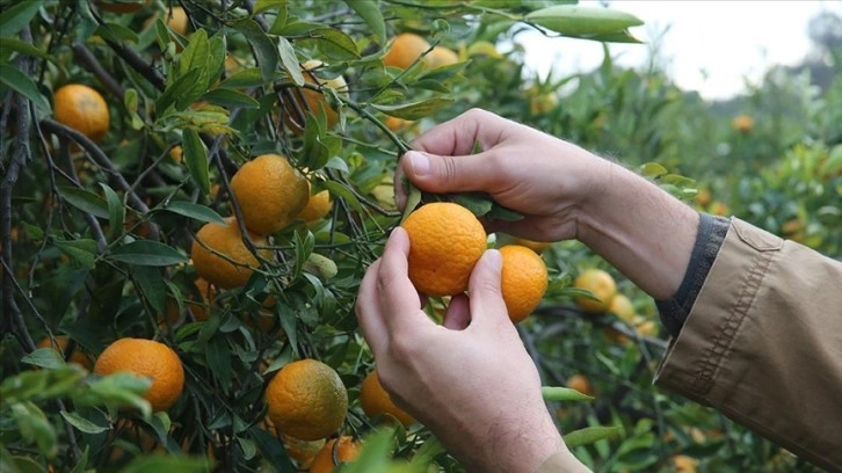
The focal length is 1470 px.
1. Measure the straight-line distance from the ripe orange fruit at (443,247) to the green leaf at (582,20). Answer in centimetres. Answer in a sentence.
The real-world distance between the ripe orange fruit at (443,247) and the green leaf at (582,20) is approximately 23.9 centimetres.
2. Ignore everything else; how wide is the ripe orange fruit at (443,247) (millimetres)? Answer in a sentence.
The real width of the ripe orange fruit at (443,247) is roughly 57 millimetres.
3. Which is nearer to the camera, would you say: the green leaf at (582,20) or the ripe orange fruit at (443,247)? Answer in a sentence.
Of the green leaf at (582,20) and the ripe orange fruit at (443,247), the shallower in depth is the ripe orange fruit.
